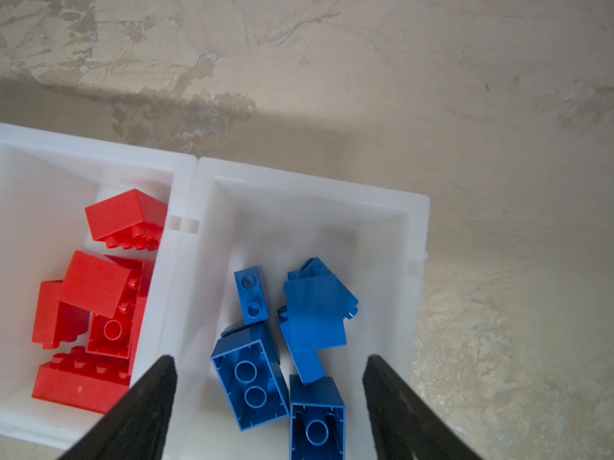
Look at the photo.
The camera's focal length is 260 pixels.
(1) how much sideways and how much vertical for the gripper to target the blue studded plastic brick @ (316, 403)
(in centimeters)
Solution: right 2.6, down 6.5
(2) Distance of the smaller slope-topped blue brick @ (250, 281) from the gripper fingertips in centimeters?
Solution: 7.4
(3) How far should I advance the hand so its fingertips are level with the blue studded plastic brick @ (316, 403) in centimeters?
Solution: 3.0
